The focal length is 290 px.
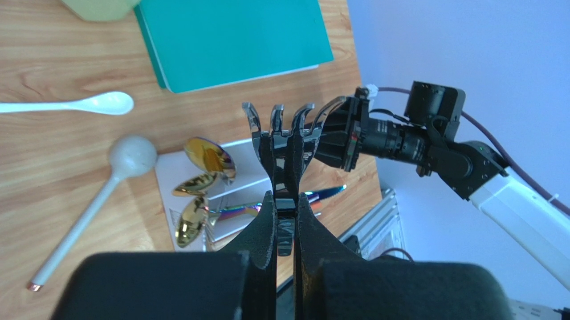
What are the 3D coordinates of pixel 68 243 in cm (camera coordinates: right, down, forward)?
(-22.1, 8.1, 28.7)

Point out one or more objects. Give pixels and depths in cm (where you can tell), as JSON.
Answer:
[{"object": "round-headed spoon", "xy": [133, 155], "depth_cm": 31.0}, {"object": "fork", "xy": [280, 127]}, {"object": "white spoon", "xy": [111, 103], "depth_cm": 31.0}, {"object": "iridescent knife", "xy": [328, 193], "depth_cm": 34.7}, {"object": "tray", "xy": [247, 181], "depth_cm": 31.1}]

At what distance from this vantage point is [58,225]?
285 mm

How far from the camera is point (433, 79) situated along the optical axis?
611 mm

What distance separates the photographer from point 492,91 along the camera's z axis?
553mm

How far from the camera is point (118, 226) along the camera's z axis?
32.2cm

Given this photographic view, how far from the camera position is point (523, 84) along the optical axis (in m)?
0.52

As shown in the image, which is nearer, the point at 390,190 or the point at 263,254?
the point at 263,254

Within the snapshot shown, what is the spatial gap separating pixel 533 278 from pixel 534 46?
0.49 metres

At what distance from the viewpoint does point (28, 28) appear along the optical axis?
0.27m

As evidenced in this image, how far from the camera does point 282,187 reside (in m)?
0.13

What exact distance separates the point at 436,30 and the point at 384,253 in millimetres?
520

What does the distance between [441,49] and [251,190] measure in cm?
49.7

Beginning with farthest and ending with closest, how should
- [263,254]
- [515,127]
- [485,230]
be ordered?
[485,230], [515,127], [263,254]

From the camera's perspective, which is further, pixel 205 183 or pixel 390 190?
pixel 390 190

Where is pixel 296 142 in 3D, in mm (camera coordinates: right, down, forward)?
(3, -9, 132)

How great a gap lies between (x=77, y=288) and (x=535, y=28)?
67.3 centimetres

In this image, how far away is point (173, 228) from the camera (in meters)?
0.35
